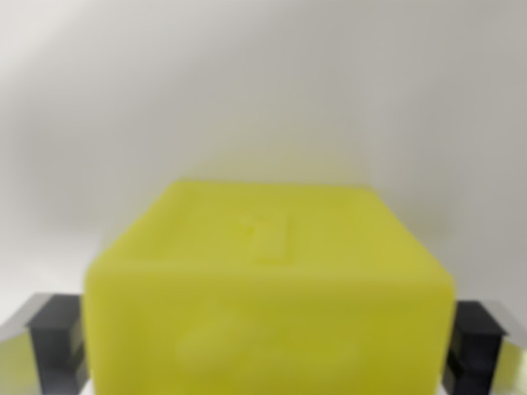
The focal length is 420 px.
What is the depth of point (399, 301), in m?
0.063
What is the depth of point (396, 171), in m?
0.105
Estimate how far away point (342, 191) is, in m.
0.104
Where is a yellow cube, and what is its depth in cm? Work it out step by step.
Pixel: (244, 288)
Endpoints: (86, 288), (453, 288)
Size in pixels = 453 - 86 = 367 px
Real size ≈ 5.4 cm
Depth = focal length * real size / size in pixels = 420 * 5.4 / 367 = 6.2 cm
